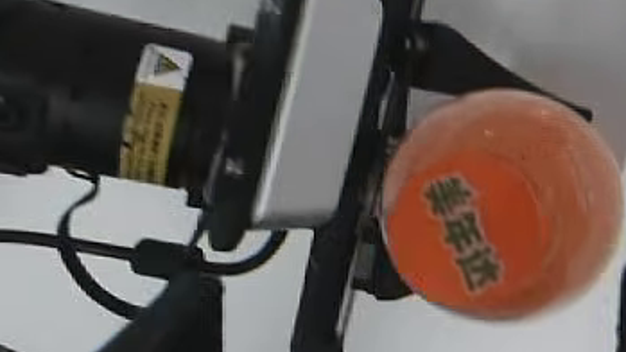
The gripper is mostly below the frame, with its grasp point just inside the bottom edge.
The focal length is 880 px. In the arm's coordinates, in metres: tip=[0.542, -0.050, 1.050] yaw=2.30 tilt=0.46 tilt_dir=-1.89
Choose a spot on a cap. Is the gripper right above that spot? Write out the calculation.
Cap: at (483, 216)
Spot straight below the gripper: (471, 286)
Error right in the image ≈ 0.002 m
Error up in the image ≈ 0.013 m
Image right, in the arm's axes = (cos(yaw), sin(yaw)) = (cos(2.30), sin(2.30)) = (-0.666, 0.746)
Image up, in the arm's axes = (-sin(yaw), cos(yaw)) = (-0.746, -0.666)
Move = error right × image right + error up × image up = 0.002 × (-0.666, 0.746) + 0.013 × (-0.746, -0.666) = (-0.011, -0.007) m
New position = tip + move = (0.542, -0.050) + (-0.011, -0.007) = (0.531, -0.057) m
Distance to move = √((-0.011)² + (-0.007)²) = 0.013 m
Lined up (within 0.02 m)? 0.013 < 0.02, so yes
